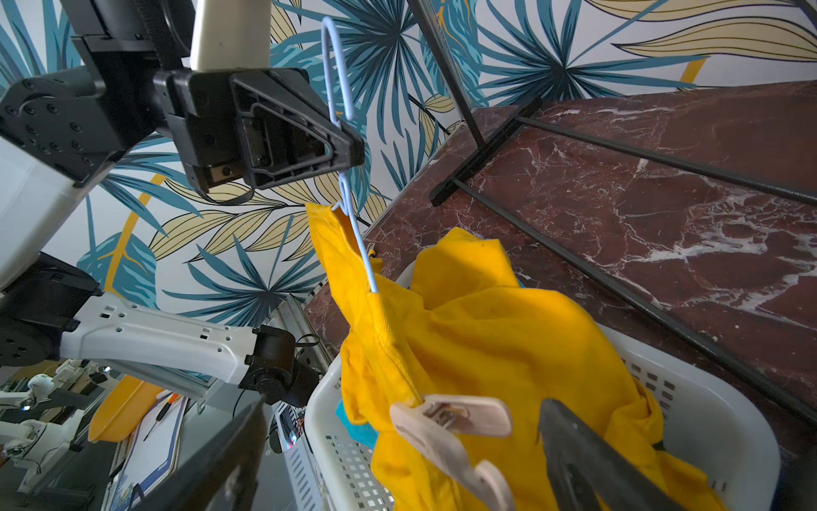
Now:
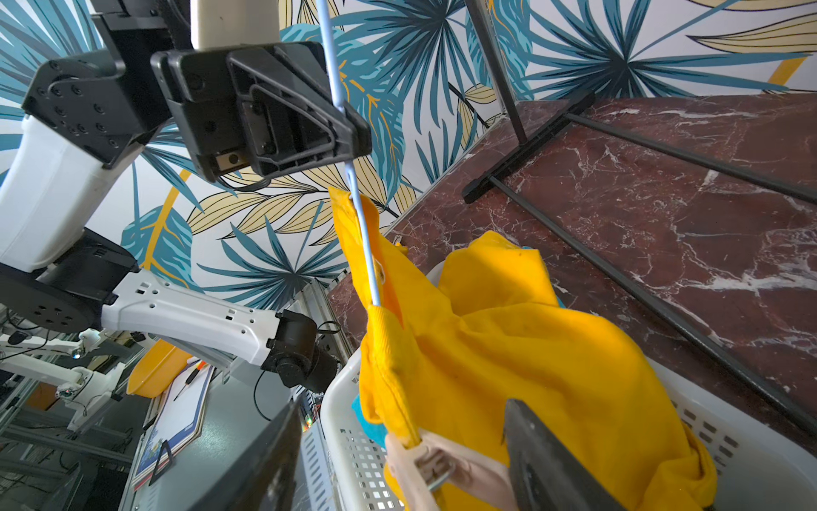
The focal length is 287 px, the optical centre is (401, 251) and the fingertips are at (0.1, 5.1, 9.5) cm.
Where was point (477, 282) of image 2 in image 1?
[447, 275]
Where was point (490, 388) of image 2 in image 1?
[465, 373]
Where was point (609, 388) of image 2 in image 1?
[566, 354]
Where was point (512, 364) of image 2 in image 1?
[482, 345]
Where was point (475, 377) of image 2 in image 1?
[449, 360]
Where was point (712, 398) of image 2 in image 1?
[658, 353]
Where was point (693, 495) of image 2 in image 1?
[641, 432]
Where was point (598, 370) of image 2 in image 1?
[556, 338]
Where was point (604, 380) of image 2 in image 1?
[562, 346]
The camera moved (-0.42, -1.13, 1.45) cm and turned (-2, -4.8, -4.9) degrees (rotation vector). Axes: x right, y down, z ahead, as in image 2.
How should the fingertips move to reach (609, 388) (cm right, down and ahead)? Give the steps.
Match in image 1: (566, 354)
Lens distortion: small
With the camera's turn undone = (566, 354) rotated by (2, 4.8, 4.9) degrees = (588, 363)
Disparity in y = 363 - 388 = -25 px
Pixels from centre = 363 - 251 = 112 px
Depth = (focal length * move down - pixels from centre * move ahead) / disparity = (287 * (-1.13) - 112 * 1.45) / (-25) = (-324.31 - 162.4) / (-25) = -486.71 / (-25) = 19.5 cm
Right of the camera: about 14.2 cm
Down from the camera: about 8.7 cm
Offset = (right, down, depth) - fingertips = (14.2, 8.7, 19.5) - (0.1, 5.1, 9.5) = (14.1, 3.6, 10.0) cm
Is that point where the fingertips would close? no
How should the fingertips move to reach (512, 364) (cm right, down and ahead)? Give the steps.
Match in image 1: (482, 345)
Lens distortion: small
With the camera's turn undone = (482, 345) rotated by (2, 4.8, 4.9) degrees = (499, 344)
Disparity in y = 344 - 364 = -20 px
Pixels from centre = 344 - 251 = 93 px
Depth = (focal length * move down - pixels from centre * move ahead) / disparity = (287 * (-1.13) - 93 * 1.45) / (-20) = (-324.31 - 134.85) / (-20) = -459.16 / (-20) = 23.0 cm
Right of the camera: about 8.9 cm
Down from the camera: about 8.4 cm
Offset = (right, down, depth) - fingertips = (8.9, 8.4, 23.0) - (0.1, 5.1, 9.5) = (8.8, 3.3, 13.5) cm
Is that point where the fingertips would close? no
